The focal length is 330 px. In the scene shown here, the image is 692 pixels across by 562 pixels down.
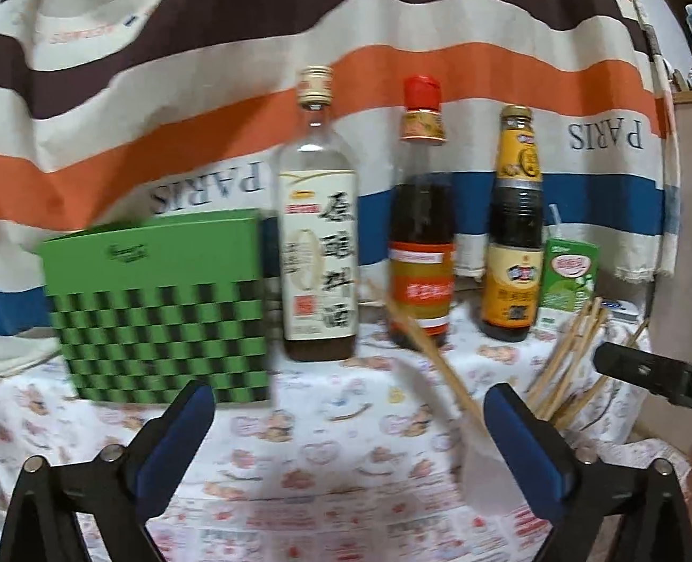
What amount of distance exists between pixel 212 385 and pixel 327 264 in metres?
0.13

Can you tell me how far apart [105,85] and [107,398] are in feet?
0.86

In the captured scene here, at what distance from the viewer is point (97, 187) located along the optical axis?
22.4 cm

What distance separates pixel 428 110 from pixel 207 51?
20.4cm

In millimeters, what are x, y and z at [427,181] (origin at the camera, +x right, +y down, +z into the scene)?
(71, -87, 271)

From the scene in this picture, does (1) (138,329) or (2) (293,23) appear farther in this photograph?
(2) (293,23)

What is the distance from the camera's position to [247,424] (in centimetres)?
24.9

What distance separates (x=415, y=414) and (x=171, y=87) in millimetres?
366

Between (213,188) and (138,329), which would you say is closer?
(138,329)

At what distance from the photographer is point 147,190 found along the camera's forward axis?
0.28m

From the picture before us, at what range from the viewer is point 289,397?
0.824ft

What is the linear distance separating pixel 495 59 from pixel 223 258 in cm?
32.0

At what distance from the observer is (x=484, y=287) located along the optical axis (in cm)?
32.4

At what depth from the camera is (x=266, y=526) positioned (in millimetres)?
239

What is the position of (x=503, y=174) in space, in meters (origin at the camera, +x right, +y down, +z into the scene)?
(0.155, -0.106, 0.284)

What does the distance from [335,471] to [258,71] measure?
1.321 ft

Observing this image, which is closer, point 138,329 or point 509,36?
point 138,329

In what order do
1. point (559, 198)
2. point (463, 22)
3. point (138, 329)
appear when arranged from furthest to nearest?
point (559, 198) → point (463, 22) → point (138, 329)

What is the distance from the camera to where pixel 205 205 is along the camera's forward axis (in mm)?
313

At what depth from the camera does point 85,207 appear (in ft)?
0.74

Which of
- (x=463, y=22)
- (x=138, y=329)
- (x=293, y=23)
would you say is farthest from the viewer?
(x=293, y=23)

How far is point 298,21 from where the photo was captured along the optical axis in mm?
268

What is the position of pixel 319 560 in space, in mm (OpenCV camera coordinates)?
(-23, 238, 204)
